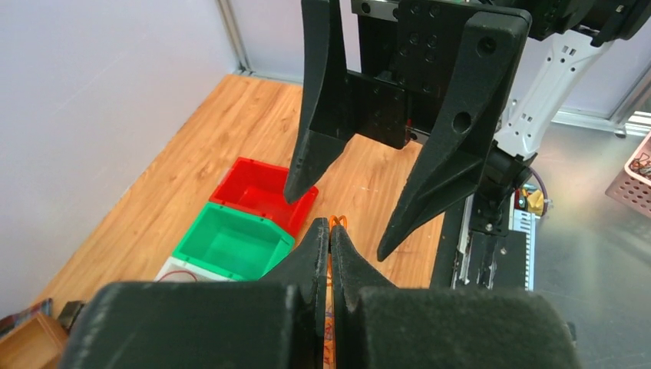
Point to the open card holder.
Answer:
I can't see the open card holder here.
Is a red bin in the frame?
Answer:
yes
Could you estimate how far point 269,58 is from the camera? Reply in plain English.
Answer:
About 101.8 cm.
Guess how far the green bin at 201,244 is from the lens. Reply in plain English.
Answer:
Somewhere near 64.0 cm.
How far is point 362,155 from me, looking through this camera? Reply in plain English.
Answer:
Depth: 77.8 cm.
